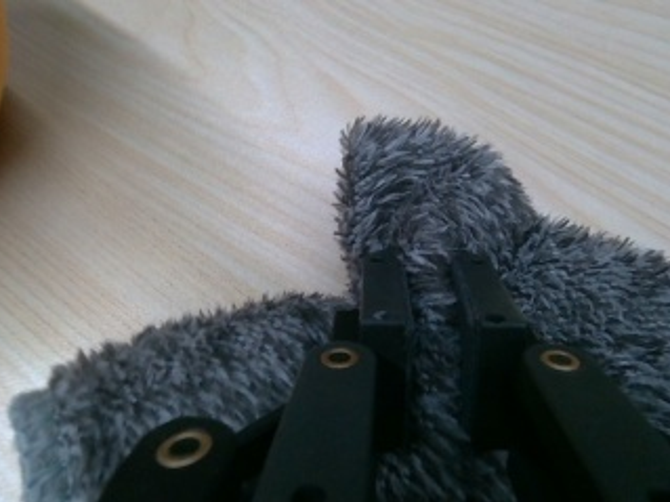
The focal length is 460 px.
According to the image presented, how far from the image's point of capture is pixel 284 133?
0.143 metres

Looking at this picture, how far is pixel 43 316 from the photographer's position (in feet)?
0.392

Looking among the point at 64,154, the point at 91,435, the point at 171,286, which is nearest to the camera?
the point at 91,435

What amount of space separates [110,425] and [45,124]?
10.9 centimetres

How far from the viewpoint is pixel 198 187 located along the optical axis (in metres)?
0.135

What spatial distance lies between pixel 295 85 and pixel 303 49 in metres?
0.017

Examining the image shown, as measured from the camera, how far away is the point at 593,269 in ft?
0.303

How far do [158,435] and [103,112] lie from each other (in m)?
0.123

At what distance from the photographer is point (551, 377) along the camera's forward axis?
61 millimetres

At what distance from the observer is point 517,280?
9.4 cm

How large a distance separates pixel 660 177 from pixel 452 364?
10.2 cm

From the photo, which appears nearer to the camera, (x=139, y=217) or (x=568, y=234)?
(x=568, y=234)

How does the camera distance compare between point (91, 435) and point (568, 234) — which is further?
point (568, 234)

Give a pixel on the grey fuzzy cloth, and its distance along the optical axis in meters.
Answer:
(608,316), 0.088 meters

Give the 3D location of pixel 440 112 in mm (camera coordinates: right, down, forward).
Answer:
(34, -45, 145)

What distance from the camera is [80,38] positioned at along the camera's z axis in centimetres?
16.4

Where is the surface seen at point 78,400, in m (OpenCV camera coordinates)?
(-0.043, 0.025, 0.082)

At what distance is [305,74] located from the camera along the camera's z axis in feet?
0.504
